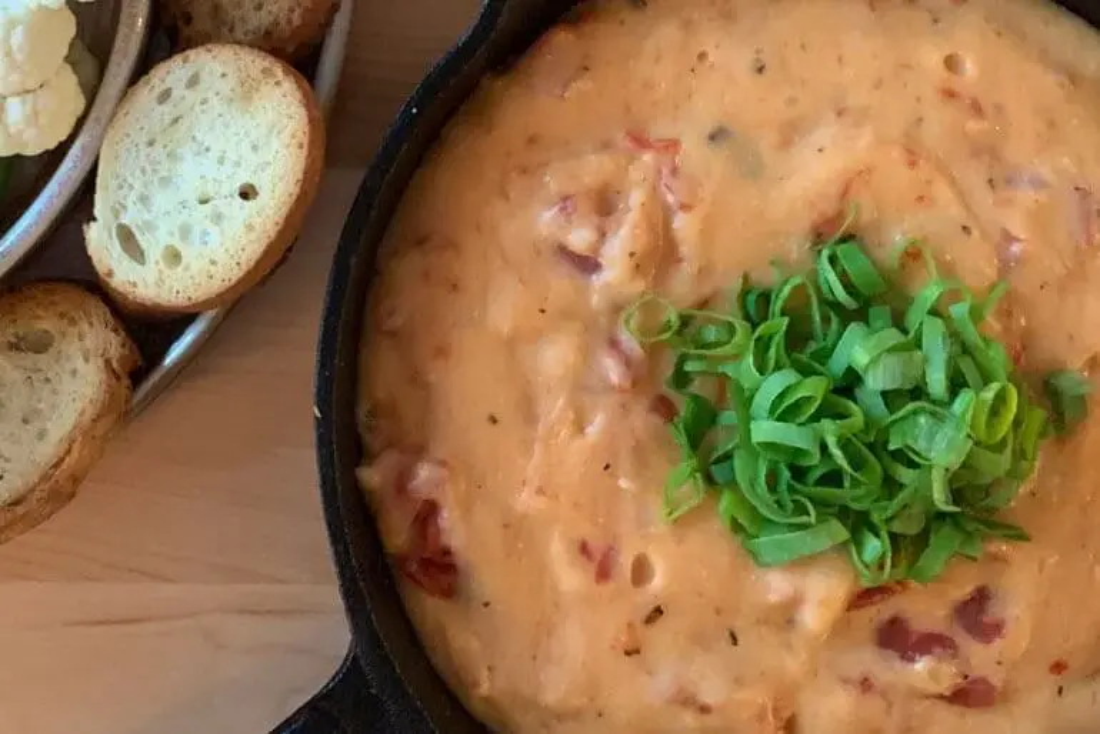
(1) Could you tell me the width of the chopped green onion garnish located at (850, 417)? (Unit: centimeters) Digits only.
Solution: 9.4
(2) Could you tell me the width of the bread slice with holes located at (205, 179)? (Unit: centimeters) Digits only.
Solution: 5.1
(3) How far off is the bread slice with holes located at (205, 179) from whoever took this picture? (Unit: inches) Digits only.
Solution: 21.5
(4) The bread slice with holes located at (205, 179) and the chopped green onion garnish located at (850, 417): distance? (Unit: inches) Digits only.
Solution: 6.5
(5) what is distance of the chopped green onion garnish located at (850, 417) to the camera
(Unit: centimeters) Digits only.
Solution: 49.4
